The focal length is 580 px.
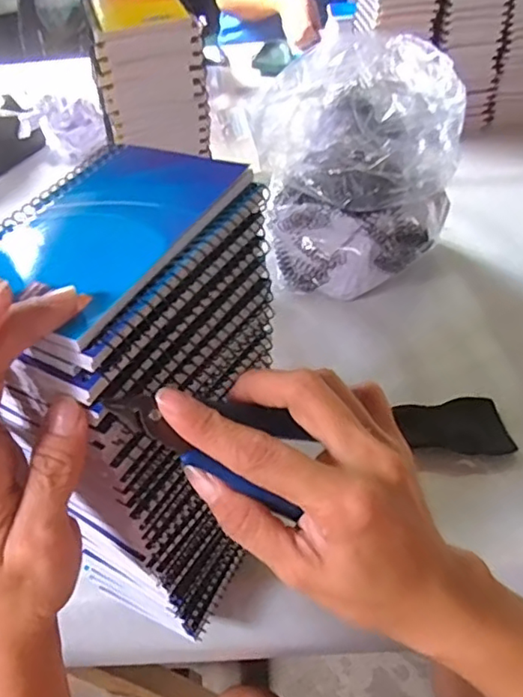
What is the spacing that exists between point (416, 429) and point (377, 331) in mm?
139

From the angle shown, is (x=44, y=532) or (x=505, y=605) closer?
(x=44, y=532)

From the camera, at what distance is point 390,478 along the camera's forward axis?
0.727 ft

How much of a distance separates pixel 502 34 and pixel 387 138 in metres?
0.53

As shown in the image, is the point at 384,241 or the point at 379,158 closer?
the point at 379,158

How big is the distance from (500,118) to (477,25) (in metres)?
0.15

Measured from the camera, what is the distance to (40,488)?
8.04 inches

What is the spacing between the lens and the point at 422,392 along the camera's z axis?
0.57 meters

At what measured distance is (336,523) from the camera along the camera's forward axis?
0.21m

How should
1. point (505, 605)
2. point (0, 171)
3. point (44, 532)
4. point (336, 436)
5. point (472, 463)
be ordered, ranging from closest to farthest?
point (44, 532)
point (336, 436)
point (505, 605)
point (472, 463)
point (0, 171)

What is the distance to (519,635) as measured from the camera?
0.24 metres

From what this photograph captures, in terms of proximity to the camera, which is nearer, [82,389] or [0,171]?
[82,389]

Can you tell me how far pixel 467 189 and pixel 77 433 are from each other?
29.21 inches

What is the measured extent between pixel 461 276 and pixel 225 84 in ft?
2.25

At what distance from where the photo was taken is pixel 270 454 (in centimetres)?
21.0

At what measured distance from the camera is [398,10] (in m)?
0.85

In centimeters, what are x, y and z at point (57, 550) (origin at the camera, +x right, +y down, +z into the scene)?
(-7.5, 7.4, 20.3)

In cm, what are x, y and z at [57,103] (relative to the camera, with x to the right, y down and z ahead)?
(-30.8, -36.6, 87.1)

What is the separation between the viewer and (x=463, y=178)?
85.1 cm

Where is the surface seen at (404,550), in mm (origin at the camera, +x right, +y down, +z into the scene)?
(54, 78, 224)

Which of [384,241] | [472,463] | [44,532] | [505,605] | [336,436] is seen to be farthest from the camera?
[384,241]

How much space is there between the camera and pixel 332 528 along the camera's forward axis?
21.2cm

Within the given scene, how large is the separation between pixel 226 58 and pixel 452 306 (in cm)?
84.6
